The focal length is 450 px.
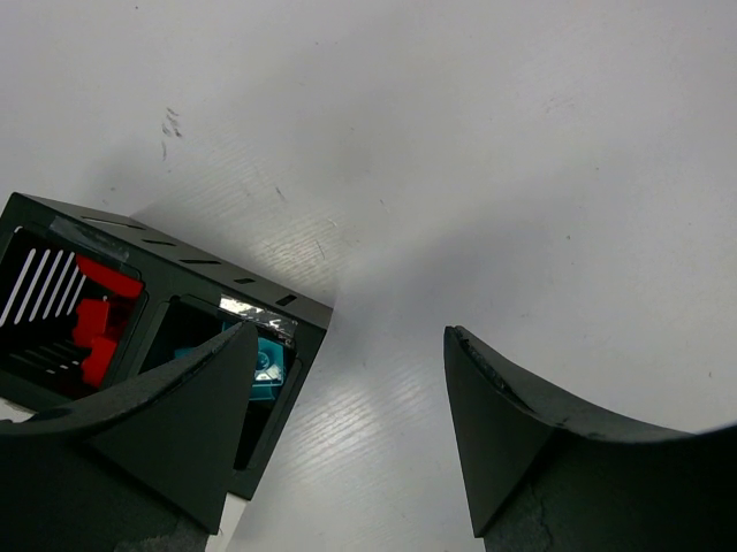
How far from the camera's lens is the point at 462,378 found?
0.12 m

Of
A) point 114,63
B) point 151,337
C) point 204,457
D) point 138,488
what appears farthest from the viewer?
point 114,63

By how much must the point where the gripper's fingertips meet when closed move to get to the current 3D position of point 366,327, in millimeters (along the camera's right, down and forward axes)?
(6, 23, 233)

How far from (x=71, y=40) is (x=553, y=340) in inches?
18.64

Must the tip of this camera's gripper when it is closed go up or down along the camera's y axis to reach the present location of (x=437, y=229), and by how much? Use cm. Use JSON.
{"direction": "up", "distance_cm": 5.9}

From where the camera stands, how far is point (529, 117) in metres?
0.38

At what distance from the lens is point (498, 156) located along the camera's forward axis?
1.251 ft

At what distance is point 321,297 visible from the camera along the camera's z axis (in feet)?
1.25

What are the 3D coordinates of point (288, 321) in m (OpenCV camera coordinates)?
(-0.044, 0.024, 0.250)

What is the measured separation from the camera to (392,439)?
1.267 feet

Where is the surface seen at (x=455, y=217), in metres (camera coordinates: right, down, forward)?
(0.075, -0.052, 0.382)

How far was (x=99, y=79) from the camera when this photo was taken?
0.37m

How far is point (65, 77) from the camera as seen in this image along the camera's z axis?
365 millimetres

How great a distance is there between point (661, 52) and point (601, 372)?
0.28 m

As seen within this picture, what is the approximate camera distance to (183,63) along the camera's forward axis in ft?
1.21

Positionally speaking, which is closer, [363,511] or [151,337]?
[151,337]

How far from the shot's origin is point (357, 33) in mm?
373

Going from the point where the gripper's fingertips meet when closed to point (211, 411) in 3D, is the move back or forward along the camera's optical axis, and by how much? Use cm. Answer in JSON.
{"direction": "back", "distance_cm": 4.2}

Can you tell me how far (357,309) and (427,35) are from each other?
238 mm

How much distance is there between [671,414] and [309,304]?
33.4 cm

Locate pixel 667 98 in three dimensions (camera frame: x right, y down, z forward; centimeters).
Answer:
(26.0, -15.6, 38.5)

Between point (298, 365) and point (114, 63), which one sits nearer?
point (298, 365)

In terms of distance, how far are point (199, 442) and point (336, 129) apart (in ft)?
1.05

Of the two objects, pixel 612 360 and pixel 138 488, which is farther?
pixel 612 360

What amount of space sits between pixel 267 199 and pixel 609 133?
297mm

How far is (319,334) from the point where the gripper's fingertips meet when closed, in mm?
105

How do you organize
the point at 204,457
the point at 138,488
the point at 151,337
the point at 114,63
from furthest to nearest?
the point at 114,63 > the point at 151,337 > the point at 204,457 > the point at 138,488
